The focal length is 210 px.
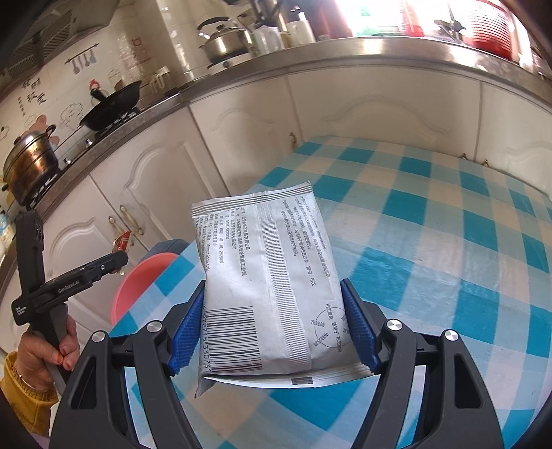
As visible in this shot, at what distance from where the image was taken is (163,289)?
0.236 metres

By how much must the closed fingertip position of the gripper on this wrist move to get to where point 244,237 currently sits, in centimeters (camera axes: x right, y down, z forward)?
(-2.3, -3.1, 0.7)

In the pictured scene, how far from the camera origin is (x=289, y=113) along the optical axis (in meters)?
0.454

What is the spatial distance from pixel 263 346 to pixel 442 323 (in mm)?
154

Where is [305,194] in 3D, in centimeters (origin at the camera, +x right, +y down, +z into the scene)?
(2.2, -2.8, 17.0)

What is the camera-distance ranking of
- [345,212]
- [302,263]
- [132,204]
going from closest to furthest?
[302,263], [345,212], [132,204]

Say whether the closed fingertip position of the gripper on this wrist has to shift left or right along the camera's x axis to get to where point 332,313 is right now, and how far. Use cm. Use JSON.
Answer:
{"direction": "right", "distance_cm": 2.6}

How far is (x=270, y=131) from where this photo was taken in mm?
527

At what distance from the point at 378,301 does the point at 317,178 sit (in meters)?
0.217

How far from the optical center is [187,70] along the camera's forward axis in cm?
76.3

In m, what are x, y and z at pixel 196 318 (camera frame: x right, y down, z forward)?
(-0.039, 0.043, 0.091)

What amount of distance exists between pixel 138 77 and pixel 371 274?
1.349m

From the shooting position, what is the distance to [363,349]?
2.85 inches

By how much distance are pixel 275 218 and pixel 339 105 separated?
1.168 ft

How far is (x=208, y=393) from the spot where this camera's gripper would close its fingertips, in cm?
12.2

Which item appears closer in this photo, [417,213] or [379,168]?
[417,213]

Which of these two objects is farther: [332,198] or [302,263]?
[332,198]

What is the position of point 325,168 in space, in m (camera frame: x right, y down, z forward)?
(0.080, -0.101, 0.342)

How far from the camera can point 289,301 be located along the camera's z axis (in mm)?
105

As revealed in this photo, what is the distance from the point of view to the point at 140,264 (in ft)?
1.344

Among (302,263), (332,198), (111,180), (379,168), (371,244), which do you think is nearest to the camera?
(302,263)

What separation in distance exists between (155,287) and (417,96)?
1.697ft

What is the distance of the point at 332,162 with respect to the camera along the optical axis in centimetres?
34.9

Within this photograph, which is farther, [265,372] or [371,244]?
[371,244]

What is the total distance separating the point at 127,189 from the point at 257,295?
656 millimetres

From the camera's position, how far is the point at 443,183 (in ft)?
0.801

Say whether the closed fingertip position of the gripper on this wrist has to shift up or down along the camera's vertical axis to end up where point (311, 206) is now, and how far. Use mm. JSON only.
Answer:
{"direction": "up", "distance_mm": 53}
